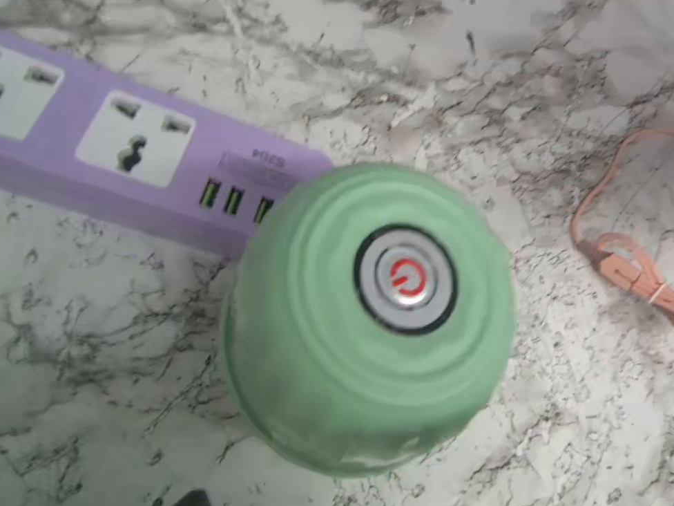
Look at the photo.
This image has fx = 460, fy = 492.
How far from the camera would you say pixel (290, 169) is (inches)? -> 8.3
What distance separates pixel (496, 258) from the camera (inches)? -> 4.8
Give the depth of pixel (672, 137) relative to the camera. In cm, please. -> 32.9
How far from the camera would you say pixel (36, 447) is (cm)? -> 19.0
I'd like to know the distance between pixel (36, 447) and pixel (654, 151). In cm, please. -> 39.7
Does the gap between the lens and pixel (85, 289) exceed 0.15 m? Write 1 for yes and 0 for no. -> 1
